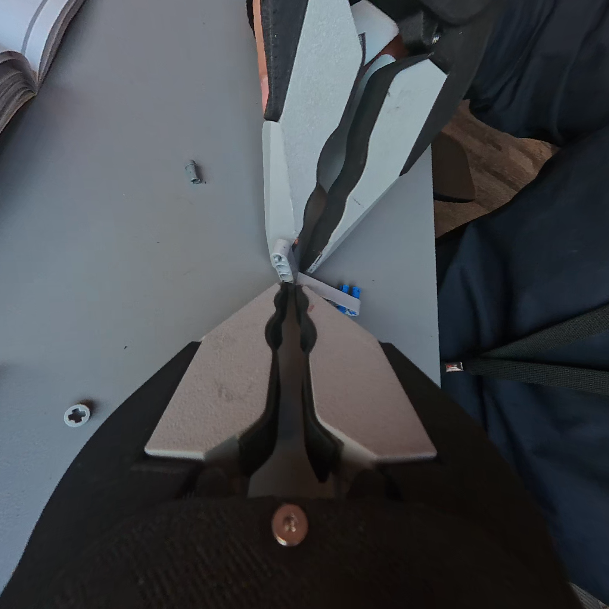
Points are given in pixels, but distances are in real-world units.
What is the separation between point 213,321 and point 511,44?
34.9cm

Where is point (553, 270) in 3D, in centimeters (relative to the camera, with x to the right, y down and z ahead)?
(19.1, -2.5, 24.3)

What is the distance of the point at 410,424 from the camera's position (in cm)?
7.1

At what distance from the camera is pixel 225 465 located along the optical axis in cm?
6.4

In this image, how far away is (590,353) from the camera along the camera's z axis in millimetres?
220

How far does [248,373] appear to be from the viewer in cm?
8.3

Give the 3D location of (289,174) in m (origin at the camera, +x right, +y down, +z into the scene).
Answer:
(-0.007, -0.053, 0.125)

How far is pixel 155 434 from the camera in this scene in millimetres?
65

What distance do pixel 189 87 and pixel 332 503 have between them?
0.197 meters

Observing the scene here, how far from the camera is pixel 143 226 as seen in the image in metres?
0.131

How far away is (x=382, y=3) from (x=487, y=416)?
282mm

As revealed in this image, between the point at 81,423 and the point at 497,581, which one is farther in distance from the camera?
the point at 81,423

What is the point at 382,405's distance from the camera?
0.075 m

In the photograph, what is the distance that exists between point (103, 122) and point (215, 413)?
5.65 inches

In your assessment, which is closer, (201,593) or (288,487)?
(201,593)

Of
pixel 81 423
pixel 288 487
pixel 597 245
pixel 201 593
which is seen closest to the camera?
pixel 201 593

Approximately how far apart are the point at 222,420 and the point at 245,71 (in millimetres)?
202

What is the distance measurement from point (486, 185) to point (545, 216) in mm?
1860

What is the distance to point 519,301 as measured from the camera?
0.257 metres

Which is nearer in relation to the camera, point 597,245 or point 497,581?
point 497,581

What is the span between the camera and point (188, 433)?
0.217 ft

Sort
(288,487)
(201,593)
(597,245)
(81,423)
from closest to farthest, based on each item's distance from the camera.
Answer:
1. (201,593)
2. (81,423)
3. (288,487)
4. (597,245)

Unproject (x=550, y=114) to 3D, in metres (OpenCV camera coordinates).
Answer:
(0.227, -0.176, 0.300)
